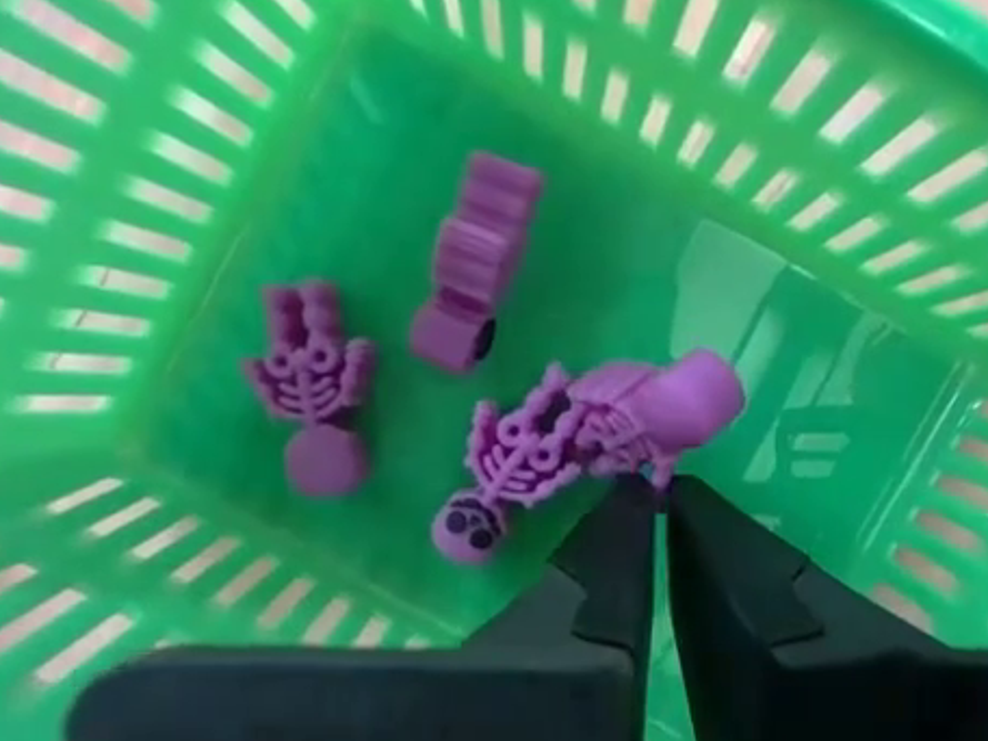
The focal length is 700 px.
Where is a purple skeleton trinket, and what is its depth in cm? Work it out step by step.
Position in the image: (308, 380)
Edge pixels: (309, 282), (309, 495)
Apparent size = 495 - 282 = 213 px
Real size ~ 3.5 cm
Depth = focal length * real size / apparent size = 700 * 3.5 / 213 = 11.5 cm
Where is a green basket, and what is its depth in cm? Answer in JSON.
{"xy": [859, 206], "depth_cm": 9.6}
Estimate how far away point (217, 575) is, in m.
0.11
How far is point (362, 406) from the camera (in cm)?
11.8
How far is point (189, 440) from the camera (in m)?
0.12
